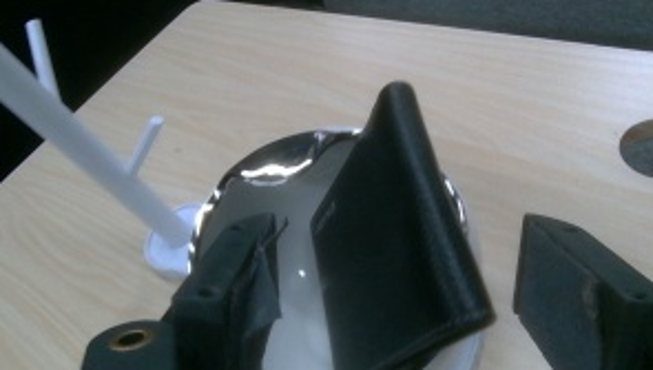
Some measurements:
Question: For this photo, is pixel (107,1) or pixel (423,220) closer to the camera?
Answer: Pretty sure it's pixel (423,220).

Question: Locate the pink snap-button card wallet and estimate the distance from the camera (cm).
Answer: I can't spot any pink snap-button card wallet.

Question: What's the distance to the black wallet @ (395,240) from the camera position?
Answer: 18.3 centimeters or so.

